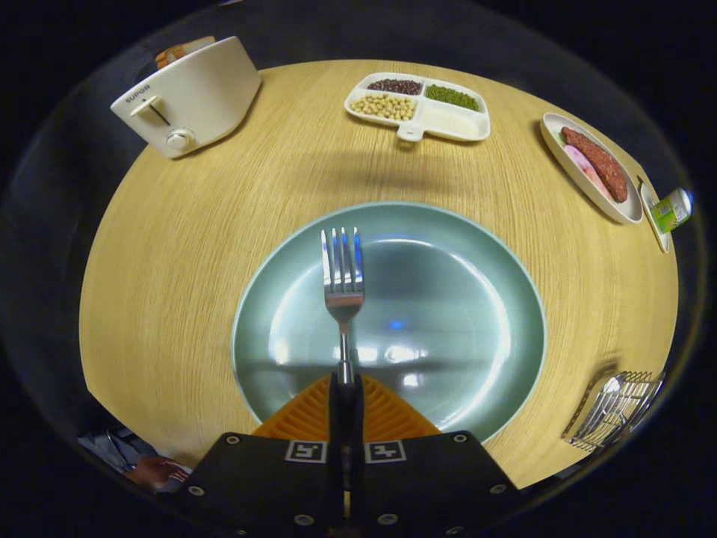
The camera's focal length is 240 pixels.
Is the gap between the camera and the surface at [362, 213] smaller than 80 millimeters? True or false?
False

What's the depth of the surface at [409, 419] in this frame? Answer in a sentence.
I'd estimate 86 millimeters.

So which is further, the surface at [418, 409] or the surface at [256, 178]? Answer in a sentence.
The surface at [256, 178] is more distant.

Is it the case that the surface at [181, 347] is closer to the camera than the surface at [428, 430]? True or false?
False

please estimate depth for the surface at [486, 351]
Answer in a sentence.
Its depth is about 153 millimeters.

how far the surface at [409, 419] from the surface at [428, 430]
Tell me briefly.
roughly 12 millimeters

